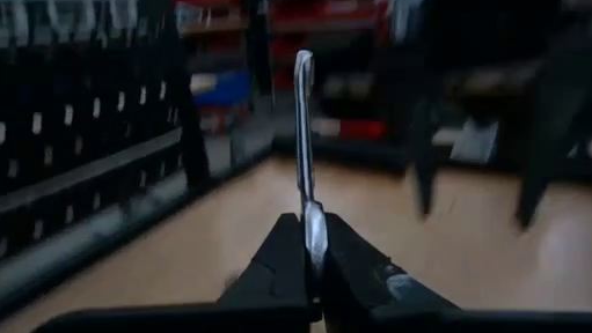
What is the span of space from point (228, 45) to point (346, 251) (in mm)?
4118

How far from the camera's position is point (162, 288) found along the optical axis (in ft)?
1.132

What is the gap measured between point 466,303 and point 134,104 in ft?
1.310

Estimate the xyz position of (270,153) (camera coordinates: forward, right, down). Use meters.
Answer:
(0.647, -0.045, -0.023)

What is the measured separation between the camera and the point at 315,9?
348.1 centimetres

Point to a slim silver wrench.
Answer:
[305, 128]

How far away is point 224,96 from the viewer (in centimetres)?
327.7

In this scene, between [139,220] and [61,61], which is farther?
[139,220]

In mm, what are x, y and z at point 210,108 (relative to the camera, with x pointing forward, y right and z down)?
(3454, -801, -544)

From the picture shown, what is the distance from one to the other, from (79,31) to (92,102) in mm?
72

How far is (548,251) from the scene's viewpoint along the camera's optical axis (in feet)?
1.209

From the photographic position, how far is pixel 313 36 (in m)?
3.567

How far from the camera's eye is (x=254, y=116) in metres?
3.840

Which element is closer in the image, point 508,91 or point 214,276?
point 508,91

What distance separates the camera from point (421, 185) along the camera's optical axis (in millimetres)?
165

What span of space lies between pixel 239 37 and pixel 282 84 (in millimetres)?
692

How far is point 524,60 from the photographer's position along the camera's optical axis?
0.588 ft

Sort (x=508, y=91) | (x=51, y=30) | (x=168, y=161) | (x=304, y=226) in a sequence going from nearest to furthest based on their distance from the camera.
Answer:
(x=304, y=226) < (x=508, y=91) < (x=51, y=30) < (x=168, y=161)
